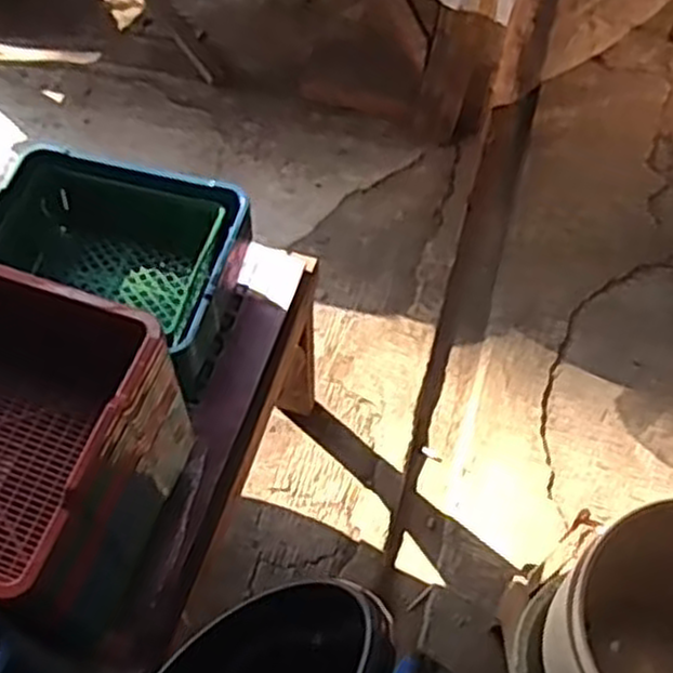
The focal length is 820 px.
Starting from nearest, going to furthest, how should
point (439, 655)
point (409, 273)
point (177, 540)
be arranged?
point (177, 540) → point (439, 655) → point (409, 273)

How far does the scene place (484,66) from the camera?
1.78 m

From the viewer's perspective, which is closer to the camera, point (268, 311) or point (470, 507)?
point (268, 311)

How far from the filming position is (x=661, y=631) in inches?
34.55

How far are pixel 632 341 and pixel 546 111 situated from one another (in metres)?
0.61

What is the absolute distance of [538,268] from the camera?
1.75 meters

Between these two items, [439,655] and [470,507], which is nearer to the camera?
[439,655]

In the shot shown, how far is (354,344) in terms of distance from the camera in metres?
1.66

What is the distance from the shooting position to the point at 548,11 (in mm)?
2167

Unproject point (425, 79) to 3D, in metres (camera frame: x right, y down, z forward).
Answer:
(0.178, -0.510, 1.818)

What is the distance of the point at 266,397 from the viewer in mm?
1145

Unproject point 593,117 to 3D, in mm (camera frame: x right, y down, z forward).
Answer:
(560, -463, 1955)

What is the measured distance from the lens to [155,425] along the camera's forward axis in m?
0.83

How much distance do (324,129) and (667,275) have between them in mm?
793

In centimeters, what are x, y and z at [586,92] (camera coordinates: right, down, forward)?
(55.6, -52.6, 200.1)

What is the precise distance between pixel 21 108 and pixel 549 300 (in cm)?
128.1

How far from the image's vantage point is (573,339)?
5.485 ft

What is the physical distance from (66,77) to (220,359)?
46.82 inches

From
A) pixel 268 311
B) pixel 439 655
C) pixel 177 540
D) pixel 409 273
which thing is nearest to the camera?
pixel 177 540

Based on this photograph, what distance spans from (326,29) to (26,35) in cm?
74.9

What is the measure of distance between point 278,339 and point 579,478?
2.225ft

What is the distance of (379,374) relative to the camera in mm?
1633

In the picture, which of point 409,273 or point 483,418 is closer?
point 483,418
